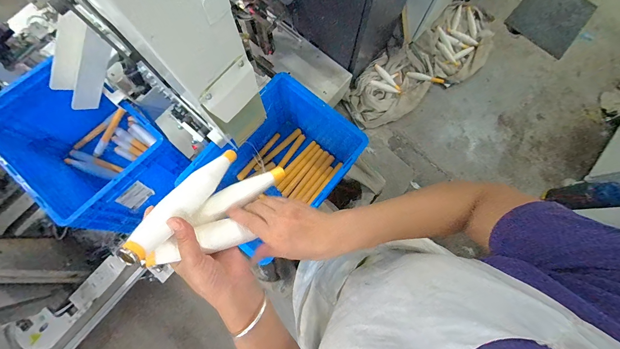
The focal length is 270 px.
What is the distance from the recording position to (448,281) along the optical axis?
28.5 cm

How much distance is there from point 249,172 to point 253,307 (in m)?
0.63

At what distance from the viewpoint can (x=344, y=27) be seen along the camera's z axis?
3.867 ft

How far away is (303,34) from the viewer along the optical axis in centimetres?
132.4

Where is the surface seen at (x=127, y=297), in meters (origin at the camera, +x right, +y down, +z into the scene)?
(-0.888, 0.599, 1.324)

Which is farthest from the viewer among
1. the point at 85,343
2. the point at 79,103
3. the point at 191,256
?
the point at 85,343

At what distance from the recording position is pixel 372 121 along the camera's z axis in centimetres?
146.9

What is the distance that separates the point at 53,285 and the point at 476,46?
2362 mm

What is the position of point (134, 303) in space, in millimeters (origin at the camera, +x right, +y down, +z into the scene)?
(-859, 632, 1335)

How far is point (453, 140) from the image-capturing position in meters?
1.50

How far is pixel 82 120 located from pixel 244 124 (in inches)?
27.34

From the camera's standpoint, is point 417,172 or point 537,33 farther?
point 537,33

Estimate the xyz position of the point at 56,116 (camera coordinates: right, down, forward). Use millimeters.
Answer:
(-812, -187, 871)

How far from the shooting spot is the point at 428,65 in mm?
1511

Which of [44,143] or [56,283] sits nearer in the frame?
[44,143]

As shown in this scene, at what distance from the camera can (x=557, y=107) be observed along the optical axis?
151.8 centimetres

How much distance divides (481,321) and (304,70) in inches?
51.45

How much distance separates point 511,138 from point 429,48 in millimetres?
667

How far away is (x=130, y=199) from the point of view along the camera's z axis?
0.76 m

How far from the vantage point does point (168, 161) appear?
758mm

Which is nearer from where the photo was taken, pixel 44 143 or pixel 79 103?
pixel 79 103

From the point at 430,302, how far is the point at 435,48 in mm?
1620

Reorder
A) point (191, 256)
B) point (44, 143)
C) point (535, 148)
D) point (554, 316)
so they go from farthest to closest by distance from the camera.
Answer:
point (535, 148) > point (44, 143) > point (191, 256) > point (554, 316)
